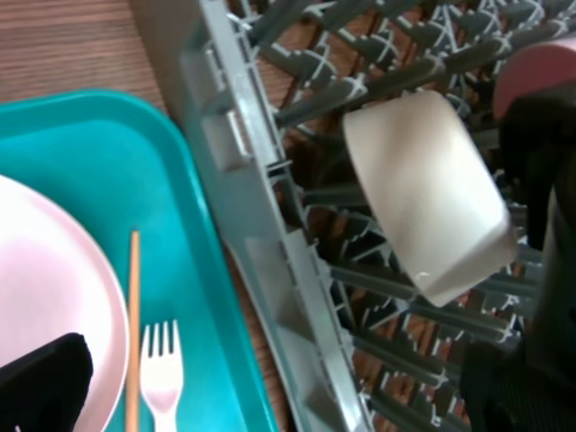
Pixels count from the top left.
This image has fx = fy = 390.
In the pointing direction, the distance still to close between the jaws and the dish rack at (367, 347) is 12.0 cm.
The lateral shift required before the jaws line up with the dish rack is 6.0 cm right.
Ignoring sideways offset, the teal tray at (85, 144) is ahead of the fingertips along the approach axis by 14.5 cm.
Centering the tool tip on the teal tray calls for a sideways translation of 10.8 cm left.
For the fingers to line up with the fork, the hand should shift 6.9 cm left.
To be level with the fork, the gripper must still advance 9.9 cm.
